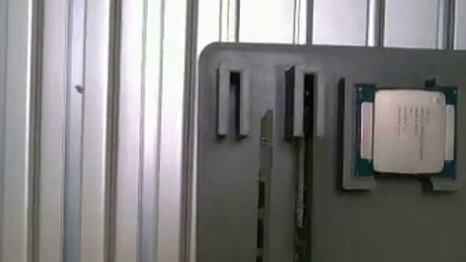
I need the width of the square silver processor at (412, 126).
42 mm
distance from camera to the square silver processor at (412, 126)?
274 mm
